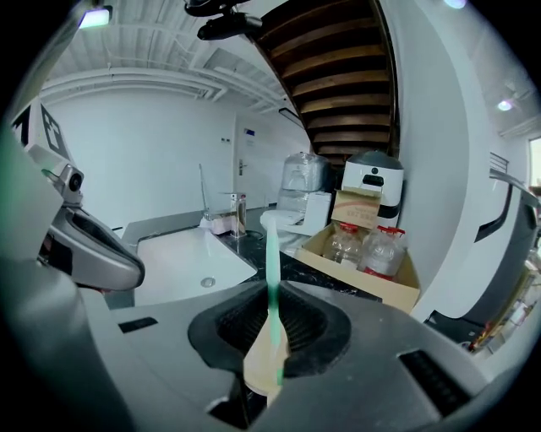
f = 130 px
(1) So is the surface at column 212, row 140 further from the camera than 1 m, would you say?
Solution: Yep
